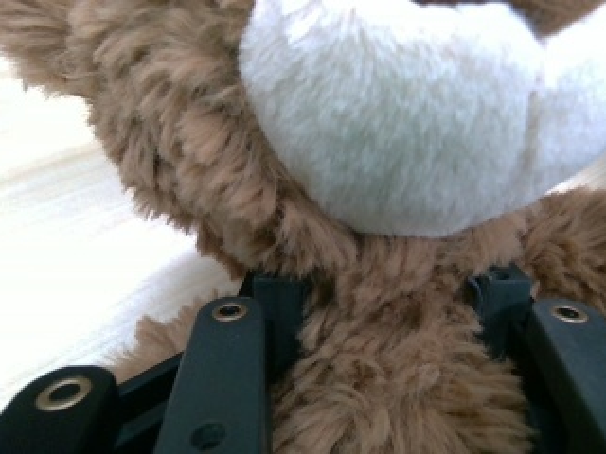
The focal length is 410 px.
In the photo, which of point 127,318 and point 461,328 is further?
point 127,318

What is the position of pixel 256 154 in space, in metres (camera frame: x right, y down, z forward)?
(-0.008, -0.012, 0.071)

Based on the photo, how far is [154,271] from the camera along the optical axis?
18.5cm

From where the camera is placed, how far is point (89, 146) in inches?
8.52

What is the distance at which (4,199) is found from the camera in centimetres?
19.6

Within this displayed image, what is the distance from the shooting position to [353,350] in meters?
0.076

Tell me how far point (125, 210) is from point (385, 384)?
0.163 m

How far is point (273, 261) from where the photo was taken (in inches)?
3.07

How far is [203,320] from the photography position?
7.2 centimetres

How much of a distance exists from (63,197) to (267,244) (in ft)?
0.529

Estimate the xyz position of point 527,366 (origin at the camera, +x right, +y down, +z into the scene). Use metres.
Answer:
(0.040, 0.025, 0.070)

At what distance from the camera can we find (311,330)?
0.256ft

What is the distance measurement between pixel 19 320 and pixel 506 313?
0.578 ft

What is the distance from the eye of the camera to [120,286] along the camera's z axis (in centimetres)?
18.0

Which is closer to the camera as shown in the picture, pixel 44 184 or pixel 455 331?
pixel 455 331

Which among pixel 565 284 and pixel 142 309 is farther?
pixel 142 309

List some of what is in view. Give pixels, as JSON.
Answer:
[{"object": "teddy bear", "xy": [392, 190]}]

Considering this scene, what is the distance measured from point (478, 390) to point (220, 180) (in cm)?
5.7
